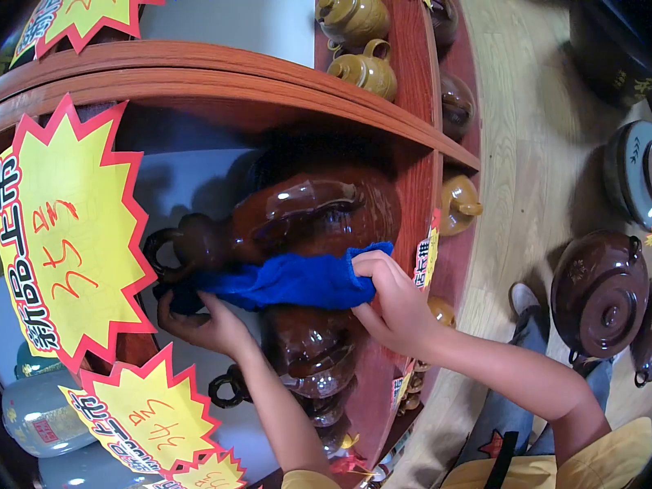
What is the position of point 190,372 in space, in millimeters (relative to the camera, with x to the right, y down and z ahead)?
(-101, 94, 149)

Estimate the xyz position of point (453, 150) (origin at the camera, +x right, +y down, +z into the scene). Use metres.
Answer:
(0.268, -0.202, 0.453)

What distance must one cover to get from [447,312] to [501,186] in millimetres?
507

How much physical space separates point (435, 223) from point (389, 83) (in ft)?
0.86

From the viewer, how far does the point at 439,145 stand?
0.39 meters

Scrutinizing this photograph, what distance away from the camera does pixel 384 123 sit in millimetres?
254

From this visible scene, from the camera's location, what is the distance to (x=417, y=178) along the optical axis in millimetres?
416

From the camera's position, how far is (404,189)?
1.439 feet

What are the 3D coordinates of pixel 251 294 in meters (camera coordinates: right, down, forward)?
(-0.085, 0.056, 0.272)

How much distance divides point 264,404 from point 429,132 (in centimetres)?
46.9

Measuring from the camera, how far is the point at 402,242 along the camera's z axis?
1.529ft

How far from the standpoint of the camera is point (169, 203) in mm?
351

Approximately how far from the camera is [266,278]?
28.1cm

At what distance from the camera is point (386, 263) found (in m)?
0.22

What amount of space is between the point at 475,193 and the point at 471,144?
0.21 meters

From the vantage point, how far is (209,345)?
25.0cm
